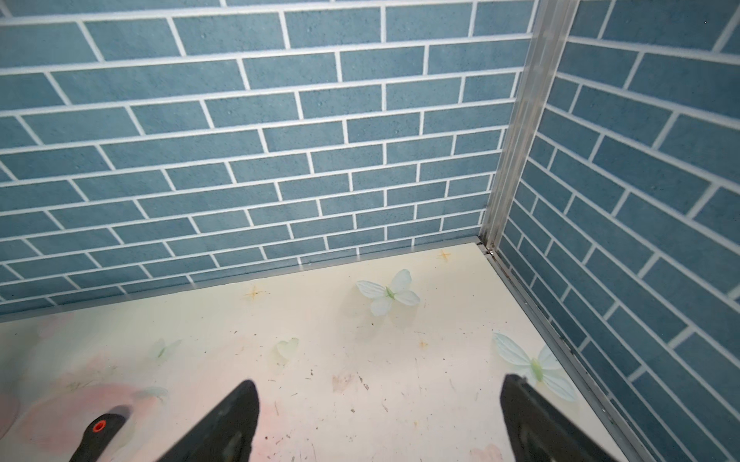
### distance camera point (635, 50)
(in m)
I'd estimate 0.288 m.

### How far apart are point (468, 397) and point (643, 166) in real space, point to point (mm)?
Roughly 335 mm.

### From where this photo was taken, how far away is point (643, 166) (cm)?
That's 29.8 cm.

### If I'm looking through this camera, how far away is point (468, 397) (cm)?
Roughly 35.0 cm.

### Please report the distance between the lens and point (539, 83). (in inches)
Looks like 15.7 in.

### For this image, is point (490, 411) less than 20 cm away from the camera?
No

